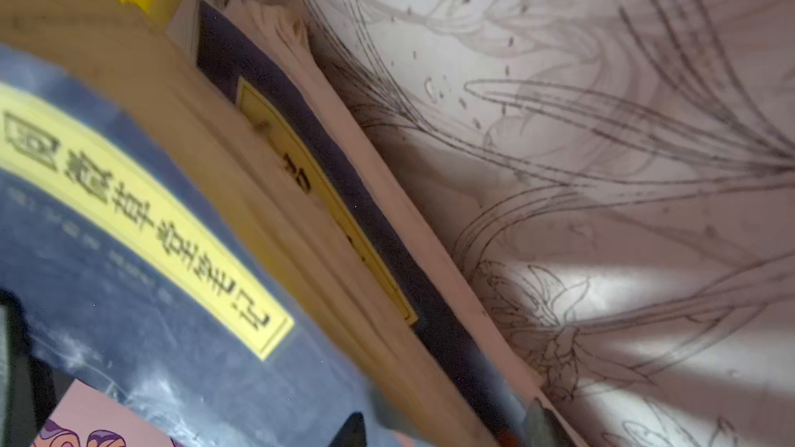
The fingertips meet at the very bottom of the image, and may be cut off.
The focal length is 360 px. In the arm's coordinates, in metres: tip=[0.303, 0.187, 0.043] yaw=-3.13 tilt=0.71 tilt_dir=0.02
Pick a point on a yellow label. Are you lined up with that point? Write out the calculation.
Yellow label: at (27, 138)
Going straight down, the gripper lands at: (489, 380)
Error right in the picture ~ -0.091 m
Error up in the picture ~ 0.066 m
Picture right, in the arm's axes = (cos(yaw), sin(yaw)) = (cos(-3.13), sin(-3.13)) = (-1.000, -0.012)
Picture up, in the arm's axes = (-sin(yaw), cos(yaw)) = (0.012, -1.000)
Move = error right * picture right + error up * picture up = -0.091 * (-1.000, -0.012) + 0.066 * (0.012, -1.000) = (0.092, -0.065) m
Target = tip + move = (0.303, 0.187) + (0.092, -0.065) = (0.395, 0.122) m
Length of the move = sqrt(0.092**2 + (-0.065)**2) = 0.113 m
Lined up (within 0.02 m)? 0.113 >= 0.02, so no
